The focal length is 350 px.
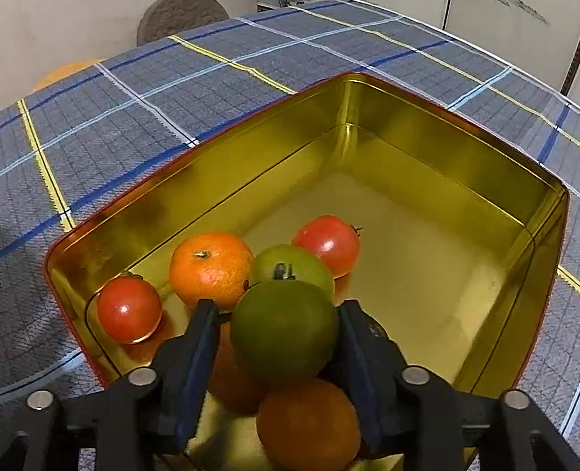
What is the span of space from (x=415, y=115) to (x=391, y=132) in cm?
2.6

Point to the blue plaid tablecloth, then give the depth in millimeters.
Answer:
(165, 105), 286 millimeters

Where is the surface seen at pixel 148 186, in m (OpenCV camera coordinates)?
(-0.068, -0.023, 0.158)

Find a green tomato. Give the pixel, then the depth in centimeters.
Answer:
(291,268), 13.1 centimeters

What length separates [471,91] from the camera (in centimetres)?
33.2

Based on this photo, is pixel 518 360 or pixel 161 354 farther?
pixel 518 360

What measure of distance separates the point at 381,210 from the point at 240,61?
0.25 meters

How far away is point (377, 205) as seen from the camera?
21.7 centimetres

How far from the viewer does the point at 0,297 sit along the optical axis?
16.0cm

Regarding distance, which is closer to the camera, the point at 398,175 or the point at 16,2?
the point at 398,175

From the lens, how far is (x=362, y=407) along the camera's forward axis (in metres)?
0.08

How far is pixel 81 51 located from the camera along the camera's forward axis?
1.16m

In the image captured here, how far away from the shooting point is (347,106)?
0.817 feet

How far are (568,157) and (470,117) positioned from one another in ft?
0.39

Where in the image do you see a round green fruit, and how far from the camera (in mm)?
[283,331], 102 mm

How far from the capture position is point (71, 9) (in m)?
1.00

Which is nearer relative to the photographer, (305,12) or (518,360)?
(518,360)

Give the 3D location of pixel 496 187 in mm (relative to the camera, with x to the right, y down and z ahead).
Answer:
(141, -31, 209)

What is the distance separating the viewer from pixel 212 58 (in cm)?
35.4

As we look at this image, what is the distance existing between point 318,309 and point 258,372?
0.094 ft
